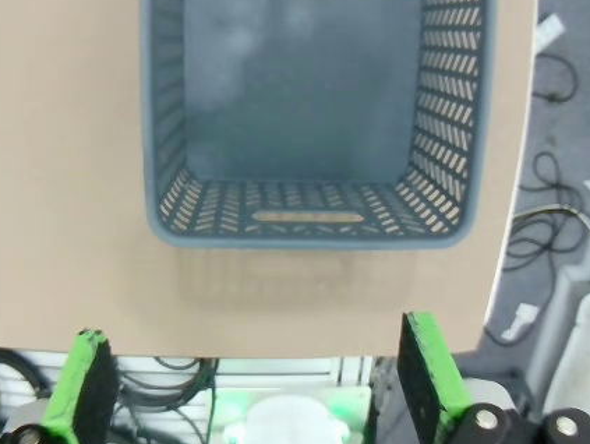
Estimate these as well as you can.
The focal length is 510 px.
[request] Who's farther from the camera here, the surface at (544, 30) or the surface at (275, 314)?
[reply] the surface at (544, 30)
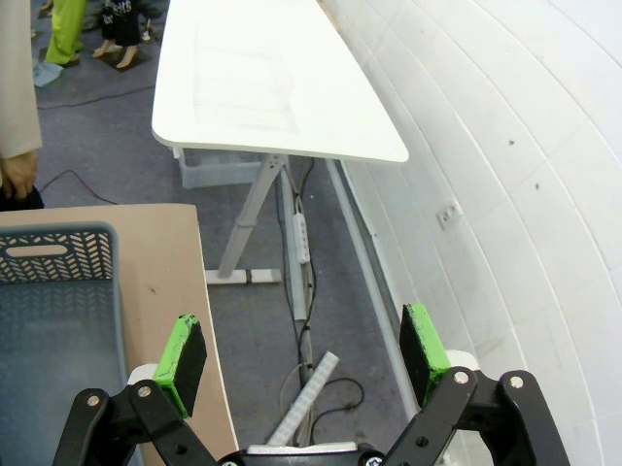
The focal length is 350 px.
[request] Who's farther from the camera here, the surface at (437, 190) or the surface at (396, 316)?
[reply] the surface at (396, 316)
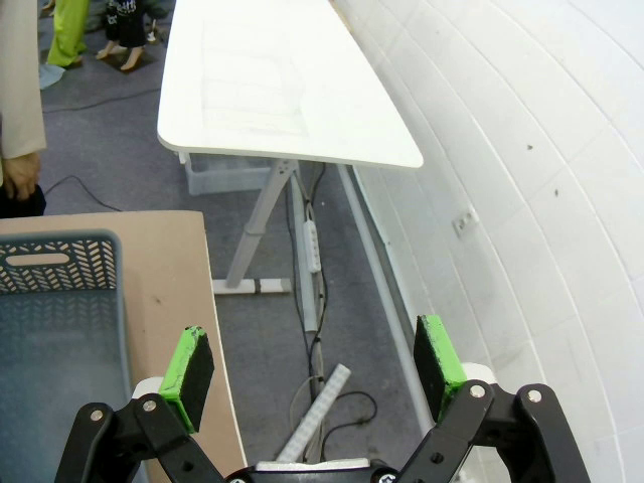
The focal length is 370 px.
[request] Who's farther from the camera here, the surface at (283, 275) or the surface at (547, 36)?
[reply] the surface at (283, 275)
